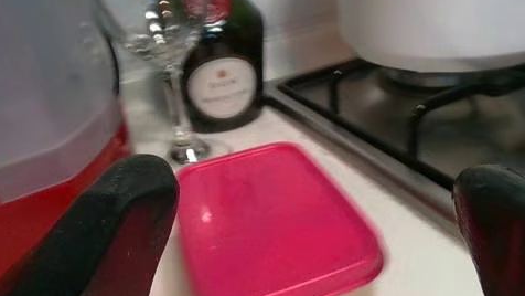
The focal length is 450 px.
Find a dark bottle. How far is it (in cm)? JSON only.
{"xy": [223, 78], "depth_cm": 36.2}
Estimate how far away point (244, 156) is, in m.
0.21
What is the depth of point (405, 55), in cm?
32.2
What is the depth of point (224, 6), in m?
0.35
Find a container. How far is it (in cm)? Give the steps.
Pixel: (284, 257)
Opposite edges: (191, 290), (383, 257)
Span in the image = √((383 − 191)² + (290 − 257)²) = 195 px
Actual span ≈ 6.1 cm
Distance from the camera = focal length × actual span / span in the image = 450 × 6.1 / 195 = 14.1 cm
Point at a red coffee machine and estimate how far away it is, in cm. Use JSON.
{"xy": [24, 123], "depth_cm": 21.7}
